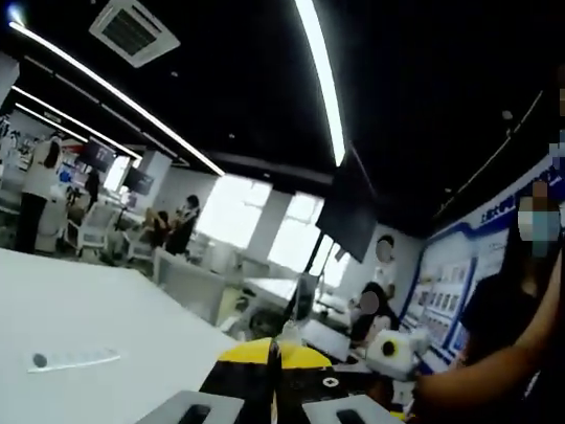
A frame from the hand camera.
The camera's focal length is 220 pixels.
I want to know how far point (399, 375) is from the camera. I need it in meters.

0.21 m

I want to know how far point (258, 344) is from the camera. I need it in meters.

0.09 m

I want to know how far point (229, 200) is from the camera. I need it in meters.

5.38 m

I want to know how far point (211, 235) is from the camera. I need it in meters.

5.17 m

